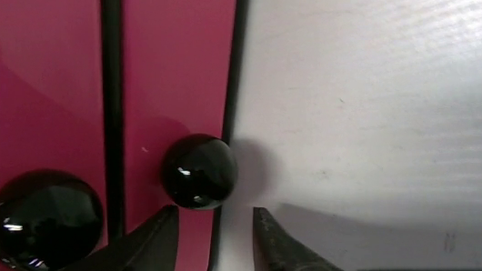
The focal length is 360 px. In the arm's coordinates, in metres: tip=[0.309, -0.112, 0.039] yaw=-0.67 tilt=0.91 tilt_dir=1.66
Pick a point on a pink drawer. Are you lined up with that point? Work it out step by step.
Pink drawer: pixel (175, 62)
Where the gripper would land if lowered vertically: (255, 197)
Error right in the picture ≈ -0.002 m
Error up in the picture ≈ 0.061 m
Picture right, in the arm's axes = (cos(yaw), sin(yaw)) = (cos(-0.67), sin(-0.67)) = (0.784, -0.621)
Picture up, in the arm's axes = (-sin(yaw), cos(yaw)) = (0.621, 0.784)
Move = error right × picture right + error up × picture up = -0.002 × (0.784, -0.621) + 0.061 × (0.621, 0.784) = (0.036, 0.049) m
New position = tip + move = (0.309, -0.112) + (0.036, 0.049) = (0.345, -0.063) m
Distance to move = √(0.036² + 0.049²) = 0.061 m
Lined up (within 0.02 m)? 0.061 ≥ 0.02, so no
